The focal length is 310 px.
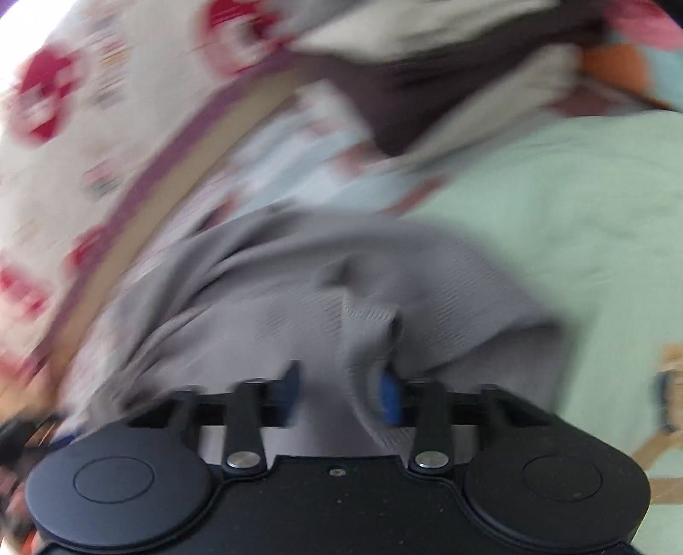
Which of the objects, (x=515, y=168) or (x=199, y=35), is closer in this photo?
(x=515, y=168)

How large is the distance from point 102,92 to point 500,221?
683 millimetres

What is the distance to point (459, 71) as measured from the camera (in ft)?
0.556

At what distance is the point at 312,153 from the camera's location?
0.397m

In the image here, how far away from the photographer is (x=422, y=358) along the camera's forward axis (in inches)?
5.59

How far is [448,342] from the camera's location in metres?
0.140

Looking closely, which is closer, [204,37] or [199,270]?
[199,270]

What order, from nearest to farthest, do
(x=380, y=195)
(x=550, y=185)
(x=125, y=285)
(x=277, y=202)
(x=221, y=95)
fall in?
(x=550, y=185) < (x=380, y=195) < (x=277, y=202) < (x=221, y=95) < (x=125, y=285)

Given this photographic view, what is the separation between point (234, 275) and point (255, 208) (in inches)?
7.14

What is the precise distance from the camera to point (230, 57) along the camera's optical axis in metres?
0.441

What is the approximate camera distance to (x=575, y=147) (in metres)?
0.155

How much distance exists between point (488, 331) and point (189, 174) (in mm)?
653

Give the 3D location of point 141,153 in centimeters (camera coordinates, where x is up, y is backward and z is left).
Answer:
(28.2, -52.1, 39.2)

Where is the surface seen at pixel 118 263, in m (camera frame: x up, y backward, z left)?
(0.071, -0.682, 0.550)

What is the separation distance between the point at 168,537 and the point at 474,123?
0.952ft

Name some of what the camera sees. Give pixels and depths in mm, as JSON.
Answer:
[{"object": "patterned pillow", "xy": [106, 86], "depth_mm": 394}]

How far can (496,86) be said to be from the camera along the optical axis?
18.9cm

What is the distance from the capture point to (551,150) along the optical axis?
0.547ft
